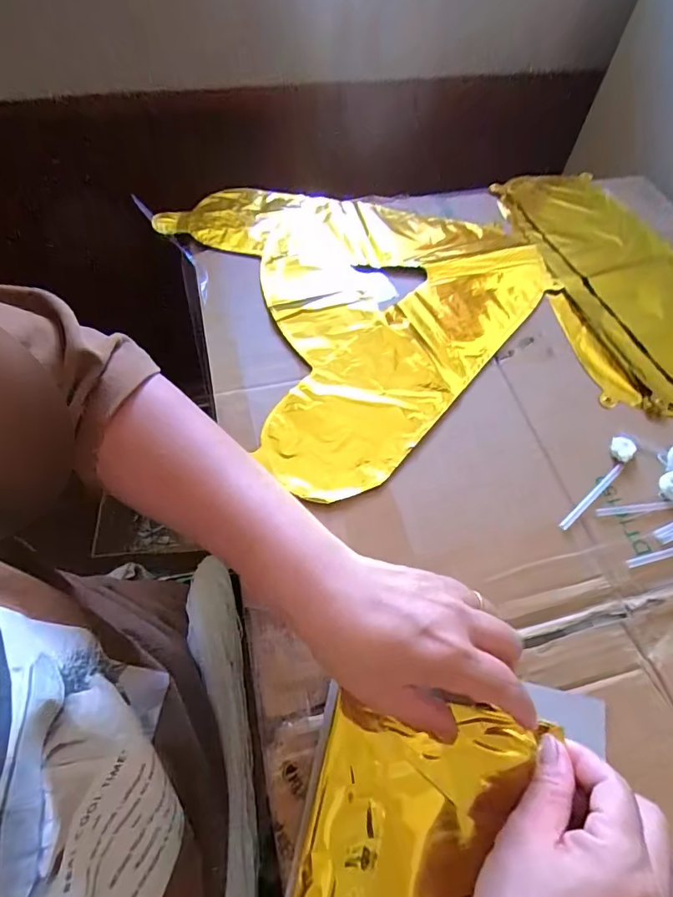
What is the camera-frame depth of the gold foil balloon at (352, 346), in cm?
46.2
